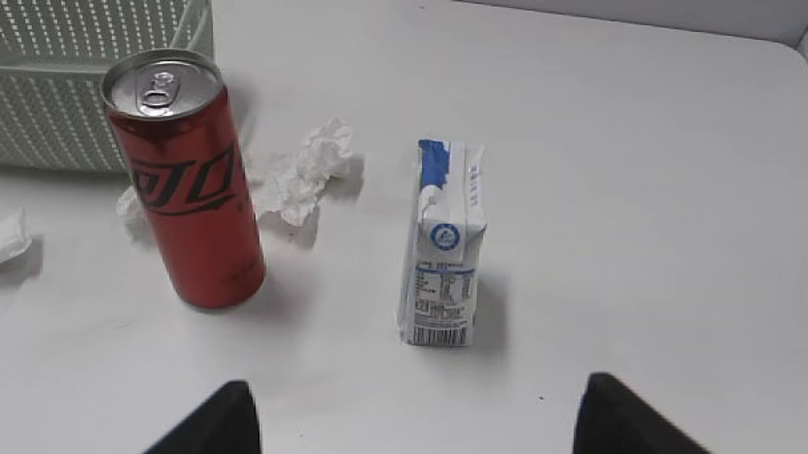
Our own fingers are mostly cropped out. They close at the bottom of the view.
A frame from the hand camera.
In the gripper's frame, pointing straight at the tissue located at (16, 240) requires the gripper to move down.
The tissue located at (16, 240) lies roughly 37.7 centimetres from the fingertips.
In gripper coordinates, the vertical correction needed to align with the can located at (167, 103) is 3.0 centimetres up.
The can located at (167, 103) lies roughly 23.5 centimetres from the fingertips.
